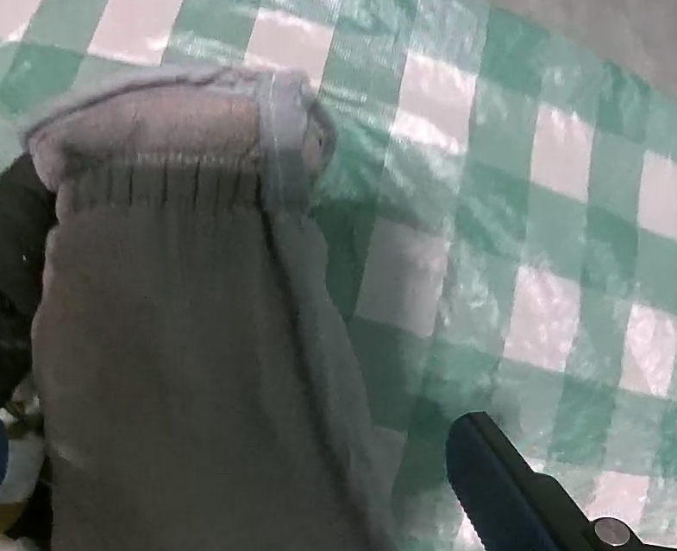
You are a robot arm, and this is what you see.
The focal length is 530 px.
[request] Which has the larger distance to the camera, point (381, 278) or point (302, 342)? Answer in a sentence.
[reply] Comparing how far point (381, 278) and point (302, 342) are from the camera, the farther is point (381, 278).
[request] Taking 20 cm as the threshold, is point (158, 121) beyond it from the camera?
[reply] no
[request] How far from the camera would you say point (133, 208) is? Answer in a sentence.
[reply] The estimated depth of point (133, 208) from the camera is 11.7 cm.
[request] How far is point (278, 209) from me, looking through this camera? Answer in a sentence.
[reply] Looking through the camera, point (278, 209) is about 12.8 cm away.
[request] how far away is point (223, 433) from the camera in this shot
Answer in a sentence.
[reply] The camera is separated from point (223, 433) by 12.1 cm.
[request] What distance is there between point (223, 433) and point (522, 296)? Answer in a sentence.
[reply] Going straight from point (223, 433) to point (522, 296) covers 12.5 cm.
